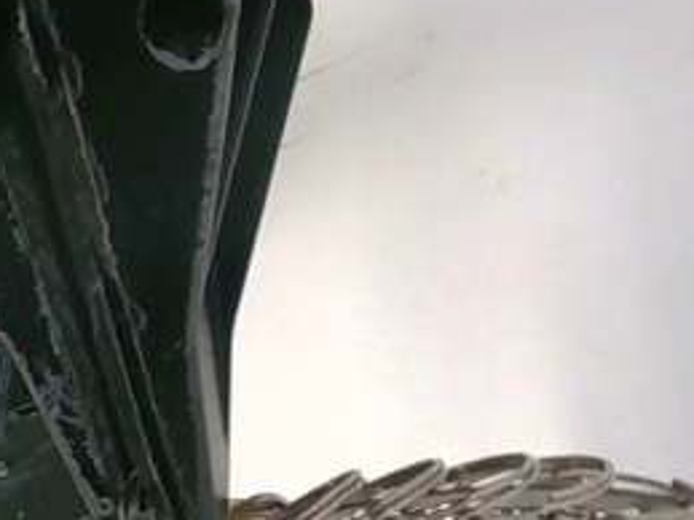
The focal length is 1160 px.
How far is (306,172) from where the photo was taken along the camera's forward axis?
0.537 m

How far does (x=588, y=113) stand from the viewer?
0.476 meters

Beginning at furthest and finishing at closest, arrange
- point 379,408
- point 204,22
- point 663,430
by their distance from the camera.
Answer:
point 379,408, point 663,430, point 204,22

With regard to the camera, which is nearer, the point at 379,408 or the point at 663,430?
the point at 663,430

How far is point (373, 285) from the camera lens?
18.76 inches

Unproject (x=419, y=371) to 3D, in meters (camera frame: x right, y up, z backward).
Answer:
(0.025, -0.042, -0.440)

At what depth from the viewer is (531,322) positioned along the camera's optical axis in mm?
429

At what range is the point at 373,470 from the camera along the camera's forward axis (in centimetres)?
42.2

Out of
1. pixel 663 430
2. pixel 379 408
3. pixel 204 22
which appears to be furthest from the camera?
pixel 379 408

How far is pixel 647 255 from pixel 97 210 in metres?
0.332

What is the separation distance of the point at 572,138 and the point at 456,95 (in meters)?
0.064

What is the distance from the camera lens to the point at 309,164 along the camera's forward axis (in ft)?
1.774

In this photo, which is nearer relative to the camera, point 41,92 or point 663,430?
point 41,92

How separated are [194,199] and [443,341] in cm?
33.2

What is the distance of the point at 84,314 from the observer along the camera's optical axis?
0.125m

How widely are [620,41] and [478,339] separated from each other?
0.137m

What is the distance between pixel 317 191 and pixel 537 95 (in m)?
0.100

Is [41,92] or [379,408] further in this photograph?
[379,408]

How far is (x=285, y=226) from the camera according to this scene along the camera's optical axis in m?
0.525

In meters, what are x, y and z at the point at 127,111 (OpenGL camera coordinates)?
(-0.021, 0.014, -0.109)

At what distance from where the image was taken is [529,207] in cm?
46.2

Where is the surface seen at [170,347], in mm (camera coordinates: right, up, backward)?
(-20, -10, -130)

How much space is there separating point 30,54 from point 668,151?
1.212ft
